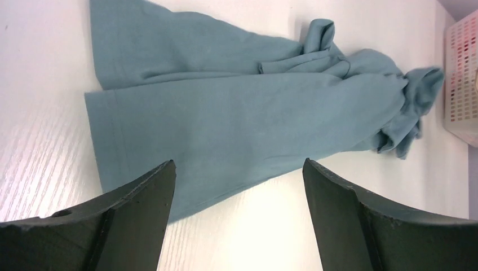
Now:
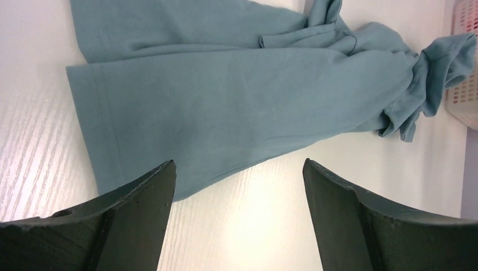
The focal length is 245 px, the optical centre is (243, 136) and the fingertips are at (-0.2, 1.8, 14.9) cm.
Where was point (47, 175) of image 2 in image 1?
[63, 193]
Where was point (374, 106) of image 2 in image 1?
[370, 126]
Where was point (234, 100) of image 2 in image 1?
[235, 122]
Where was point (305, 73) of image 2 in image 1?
[302, 95]
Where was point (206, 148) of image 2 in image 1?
[209, 167]
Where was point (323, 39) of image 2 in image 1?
[318, 64]
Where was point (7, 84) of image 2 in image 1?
[32, 111]
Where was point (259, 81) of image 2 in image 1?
[258, 104]
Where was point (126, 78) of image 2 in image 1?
[137, 103]
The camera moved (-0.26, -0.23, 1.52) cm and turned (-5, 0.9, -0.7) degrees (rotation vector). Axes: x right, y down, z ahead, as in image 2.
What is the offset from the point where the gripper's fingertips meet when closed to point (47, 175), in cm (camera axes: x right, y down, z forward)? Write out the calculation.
Match in image 1: (63, 193)
Lens distortion: small
Corrected for the turn = (63, 193) rotated by (5, -0.9, 0.7) degrees = (59, 169)
Disparity in x = 59 - 47 = 12 px
Pixels from centre = 59 - 243 = -184 px
Depth = (focal length · move right - pixels from centre · move ahead) / disparity = (245 · (-0.26) - (-184) · 1.52) / 12 = (-63.7 - (-279.68)) / 12 = 215.98 / 12 = 18.0 cm
Right of the camera ≈ -14.6 cm
Down from the camera ≈ 2.9 cm
From the fingertips = (right, down, depth) - fingertips = (-14.6, 2.9, 18.0) - (-0.2, 1.8, 14.9) = (-14.4, 1.1, 3.1) cm
Between the fingers? no
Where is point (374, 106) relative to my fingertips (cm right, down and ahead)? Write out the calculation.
Match in image 1: (370, 126)
Lens distortion: small
Corrected for the turn = (370, 126) rotated by (5, -0.9, 0.7) degrees = (366, 106)
Disparity in x = 366 - 374 = -8 px, too small to triangulate
Depth by eye ≈ 33.6 cm
Right of the camera = (x - centre x) · depth / focal length = (374 - 243) · 33.6 / 245 = 18.0 cm
Down from the camera = (y - centre y) · depth / focal length = (106 - 136) · 33.6 / 245 = -4.1 cm
From the fingertips = (right, down, depth) - fingertips = (18.0, -4.1, 33.6) - (-0.2, 1.8, 14.9) = (18.2, -5.9, 18.7) cm
Between the fingers? no
